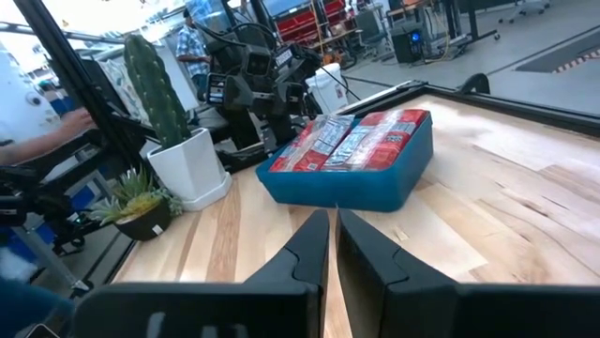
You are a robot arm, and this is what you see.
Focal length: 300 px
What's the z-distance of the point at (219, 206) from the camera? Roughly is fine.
It's about 62 centimetres away.
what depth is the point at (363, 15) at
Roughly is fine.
432 centimetres or so.
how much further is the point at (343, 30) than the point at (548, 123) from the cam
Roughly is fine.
About 395 centimetres further away.
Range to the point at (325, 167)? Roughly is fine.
About 44 centimetres from the camera.
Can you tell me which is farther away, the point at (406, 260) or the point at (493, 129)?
The point at (493, 129), by depth.
